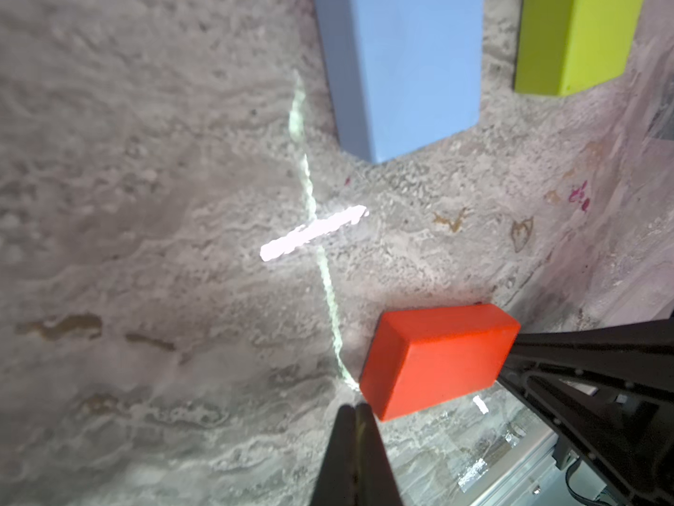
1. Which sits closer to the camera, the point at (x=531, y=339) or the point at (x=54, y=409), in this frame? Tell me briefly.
Pretty sure it's the point at (x=54, y=409).
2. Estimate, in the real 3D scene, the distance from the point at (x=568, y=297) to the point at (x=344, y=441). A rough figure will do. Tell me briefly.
They're about 16 centimeters apart.
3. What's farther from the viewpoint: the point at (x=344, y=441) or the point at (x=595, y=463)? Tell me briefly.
The point at (x=595, y=463) is more distant.
